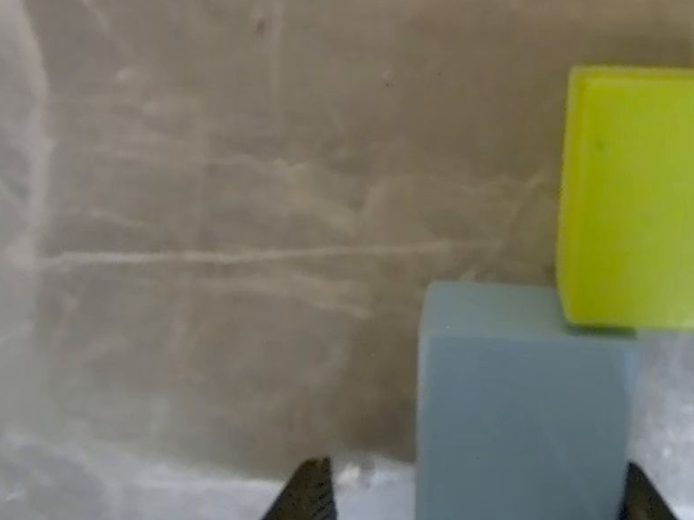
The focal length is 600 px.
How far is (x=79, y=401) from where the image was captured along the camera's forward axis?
0.115m

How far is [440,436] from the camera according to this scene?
0.085 metres

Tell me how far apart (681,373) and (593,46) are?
51 millimetres

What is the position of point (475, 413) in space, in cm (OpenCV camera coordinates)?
(1.8, 1.9, 8.2)

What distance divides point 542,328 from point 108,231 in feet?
0.224

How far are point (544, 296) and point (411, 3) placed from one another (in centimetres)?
4.4

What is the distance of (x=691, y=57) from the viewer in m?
0.073

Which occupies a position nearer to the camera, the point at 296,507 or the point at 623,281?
the point at 623,281

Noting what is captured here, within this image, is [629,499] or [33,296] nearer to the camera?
[629,499]

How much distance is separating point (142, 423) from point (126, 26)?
6.2cm

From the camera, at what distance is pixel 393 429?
0.343ft

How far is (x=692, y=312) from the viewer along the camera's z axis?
0.072 metres

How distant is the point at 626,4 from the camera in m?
0.073

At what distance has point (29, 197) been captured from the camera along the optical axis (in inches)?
4.06

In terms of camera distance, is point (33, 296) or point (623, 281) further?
point (33, 296)

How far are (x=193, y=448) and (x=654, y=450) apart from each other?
0.253 feet

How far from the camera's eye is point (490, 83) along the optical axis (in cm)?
8.1

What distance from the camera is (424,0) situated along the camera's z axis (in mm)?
79

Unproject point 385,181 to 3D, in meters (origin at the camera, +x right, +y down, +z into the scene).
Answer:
(0.006, -0.011, 0.090)

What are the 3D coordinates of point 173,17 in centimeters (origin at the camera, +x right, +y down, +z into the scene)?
(-2.4, -3.3, 8.8)

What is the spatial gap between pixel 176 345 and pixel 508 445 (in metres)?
0.056
